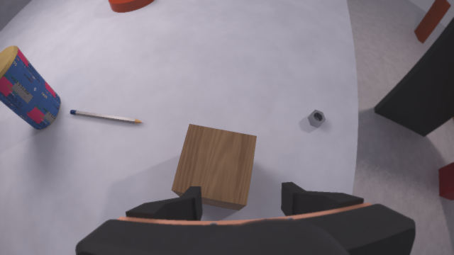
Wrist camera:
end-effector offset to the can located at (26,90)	left by 0.261 m, up by 0.100 m, forward by 0.026 m
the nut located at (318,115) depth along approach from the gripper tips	0.106 m
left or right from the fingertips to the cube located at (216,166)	left
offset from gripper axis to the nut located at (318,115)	right by 0.108 m, up by 0.069 m
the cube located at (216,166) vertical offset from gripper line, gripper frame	up by 0.023 m
